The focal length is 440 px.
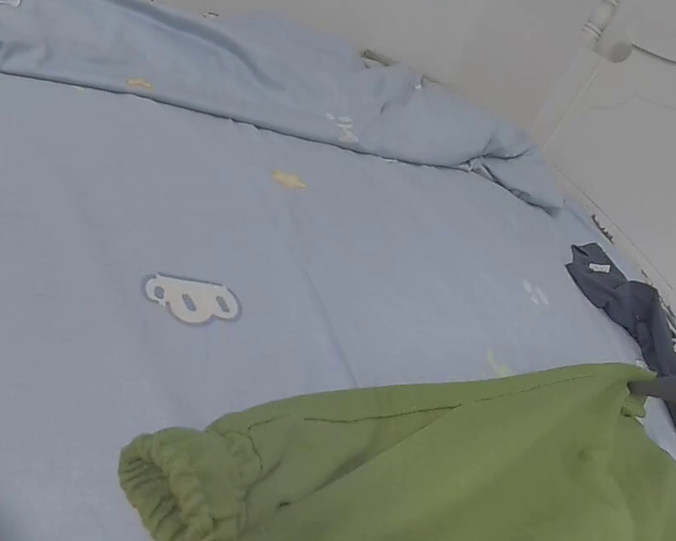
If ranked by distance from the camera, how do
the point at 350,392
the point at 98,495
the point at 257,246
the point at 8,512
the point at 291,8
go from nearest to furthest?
the point at 8,512
the point at 98,495
the point at 350,392
the point at 257,246
the point at 291,8

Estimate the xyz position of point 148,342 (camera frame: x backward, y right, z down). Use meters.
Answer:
(-0.180, -0.084, 0.031)

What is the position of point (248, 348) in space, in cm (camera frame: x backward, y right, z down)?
(-21.0, -4.3, 3.8)

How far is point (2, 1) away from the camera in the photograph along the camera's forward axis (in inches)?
13.46

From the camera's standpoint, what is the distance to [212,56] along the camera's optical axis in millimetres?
459

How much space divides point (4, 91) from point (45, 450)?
0.324 meters

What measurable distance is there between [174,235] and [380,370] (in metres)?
0.144

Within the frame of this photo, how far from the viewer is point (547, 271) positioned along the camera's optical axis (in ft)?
1.896

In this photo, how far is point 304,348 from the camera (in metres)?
0.231

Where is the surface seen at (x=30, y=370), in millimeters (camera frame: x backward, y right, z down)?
(-138, -118, 37)

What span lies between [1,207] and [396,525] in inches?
9.75

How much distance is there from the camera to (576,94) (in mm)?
1206

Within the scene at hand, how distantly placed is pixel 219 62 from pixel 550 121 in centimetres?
114.8

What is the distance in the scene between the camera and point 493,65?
61.28 inches

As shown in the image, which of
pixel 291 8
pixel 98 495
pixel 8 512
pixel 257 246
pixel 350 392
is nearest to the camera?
pixel 8 512

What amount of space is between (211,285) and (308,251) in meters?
0.093

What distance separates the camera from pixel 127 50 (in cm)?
39.6

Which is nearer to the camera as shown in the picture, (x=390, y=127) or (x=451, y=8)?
(x=390, y=127)

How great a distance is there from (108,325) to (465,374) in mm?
227

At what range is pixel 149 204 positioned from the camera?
10.16 inches

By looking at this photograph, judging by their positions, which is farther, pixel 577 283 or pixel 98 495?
pixel 577 283

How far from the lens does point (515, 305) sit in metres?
0.429

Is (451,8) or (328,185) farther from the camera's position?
(451,8)
